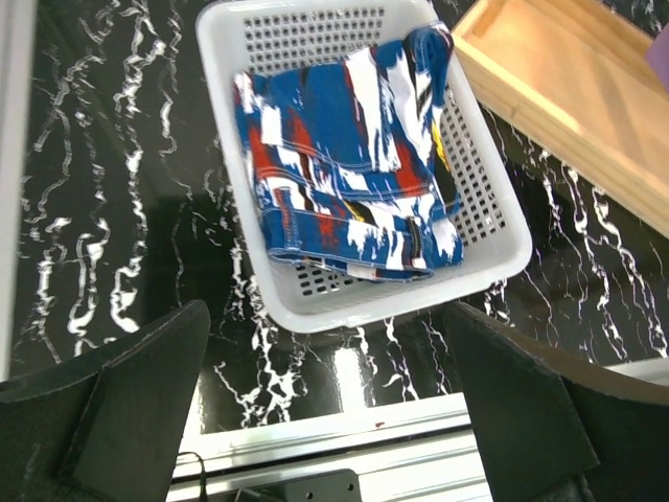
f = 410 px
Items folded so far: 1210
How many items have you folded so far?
1210 items
how far do I still have to push forward to be even with the point seen at (345, 157)
Roughly 0.286 m.
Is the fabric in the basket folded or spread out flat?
The fabric is folded.
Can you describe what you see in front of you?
A white plastic basket holding a folded, multicoloured cloth sits on a black marbled surface, with part of a wooden tray at the upper right and my two dark gripper fingers at the bottom.
Work out how far left or right the point seen at (345, 157) is from the claw.
0.010 m right to line up with the point seen at (345, 157).
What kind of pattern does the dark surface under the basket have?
White marble-like veins
